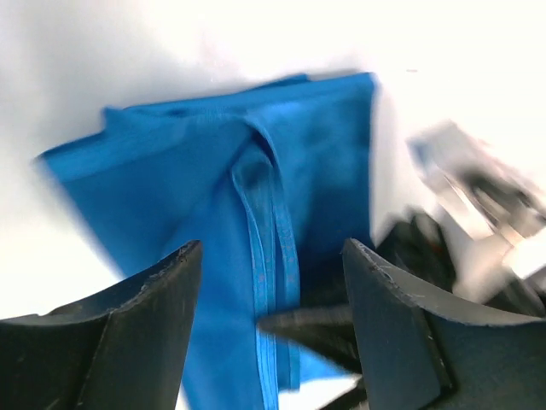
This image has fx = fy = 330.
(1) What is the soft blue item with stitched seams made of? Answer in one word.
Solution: Fabric
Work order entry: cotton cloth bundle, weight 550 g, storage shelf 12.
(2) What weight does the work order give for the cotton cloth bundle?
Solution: The work order gives a weight of 550 g.
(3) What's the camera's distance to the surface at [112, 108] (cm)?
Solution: 14.0 centimetres
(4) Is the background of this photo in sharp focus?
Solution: No, the background is quite blurry.
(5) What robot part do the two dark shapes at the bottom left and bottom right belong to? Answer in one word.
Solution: Gripper
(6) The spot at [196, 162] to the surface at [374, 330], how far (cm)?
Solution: 10.9 centimetres
